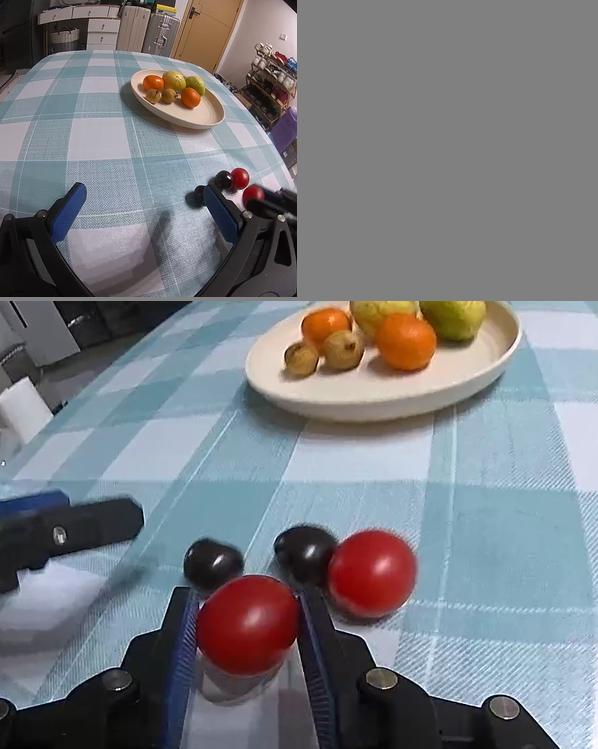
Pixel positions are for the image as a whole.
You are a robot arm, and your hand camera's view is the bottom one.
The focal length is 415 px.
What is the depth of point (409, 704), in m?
0.067
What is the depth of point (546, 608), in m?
0.116
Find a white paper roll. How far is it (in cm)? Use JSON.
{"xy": [22, 407], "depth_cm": 57.7}
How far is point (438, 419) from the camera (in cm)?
21.0
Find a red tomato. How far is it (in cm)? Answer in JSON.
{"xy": [248, 623], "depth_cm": 10.9}
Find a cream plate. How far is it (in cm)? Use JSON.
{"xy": [489, 367], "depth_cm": 18.0}
